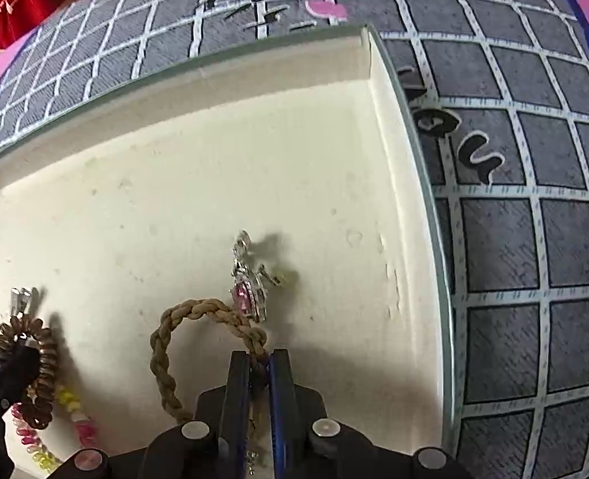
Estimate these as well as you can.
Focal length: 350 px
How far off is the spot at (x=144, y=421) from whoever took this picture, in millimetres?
~129 millimetres

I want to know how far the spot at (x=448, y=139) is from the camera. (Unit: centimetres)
~13.4 centimetres

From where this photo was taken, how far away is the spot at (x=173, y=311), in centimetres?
~13.0 centimetres

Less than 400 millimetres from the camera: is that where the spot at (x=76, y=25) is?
yes

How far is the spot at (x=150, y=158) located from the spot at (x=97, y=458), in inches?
~5.4 inches

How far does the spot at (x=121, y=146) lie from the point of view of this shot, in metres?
~0.162 metres

